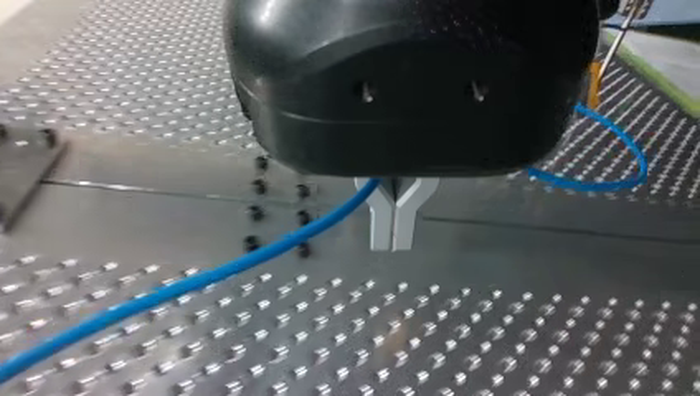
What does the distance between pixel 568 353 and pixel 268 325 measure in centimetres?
16.4

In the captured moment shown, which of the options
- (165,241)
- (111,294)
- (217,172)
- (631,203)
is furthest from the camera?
(631,203)

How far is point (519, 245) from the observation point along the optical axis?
350 mm

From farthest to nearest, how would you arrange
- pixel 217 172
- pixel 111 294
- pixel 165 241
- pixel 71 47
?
pixel 71 47, pixel 217 172, pixel 165 241, pixel 111 294

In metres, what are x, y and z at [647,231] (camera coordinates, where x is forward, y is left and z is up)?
(0.396, -0.230, -0.014)

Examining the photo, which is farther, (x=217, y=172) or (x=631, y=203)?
(x=631, y=203)

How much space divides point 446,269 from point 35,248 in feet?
0.76

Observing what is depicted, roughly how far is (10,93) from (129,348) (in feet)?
0.88

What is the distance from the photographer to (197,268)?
0.27 metres

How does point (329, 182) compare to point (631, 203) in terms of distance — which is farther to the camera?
point (631, 203)

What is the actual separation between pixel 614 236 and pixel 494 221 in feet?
0.32

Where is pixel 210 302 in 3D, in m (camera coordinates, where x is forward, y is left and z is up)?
(0.258, 0.074, -0.046)

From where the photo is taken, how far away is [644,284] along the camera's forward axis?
1.119 ft

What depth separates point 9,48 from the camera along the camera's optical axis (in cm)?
43.7

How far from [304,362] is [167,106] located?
0.27m

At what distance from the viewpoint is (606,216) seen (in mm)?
402

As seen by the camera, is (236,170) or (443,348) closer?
(443,348)

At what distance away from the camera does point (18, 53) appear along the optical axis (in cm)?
43.4

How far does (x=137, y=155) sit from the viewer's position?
0.35 metres

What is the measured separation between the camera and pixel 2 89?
382mm

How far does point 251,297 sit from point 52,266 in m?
0.10

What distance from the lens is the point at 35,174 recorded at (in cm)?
30.6

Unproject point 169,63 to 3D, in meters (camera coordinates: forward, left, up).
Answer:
(0.475, 0.176, 0.142)
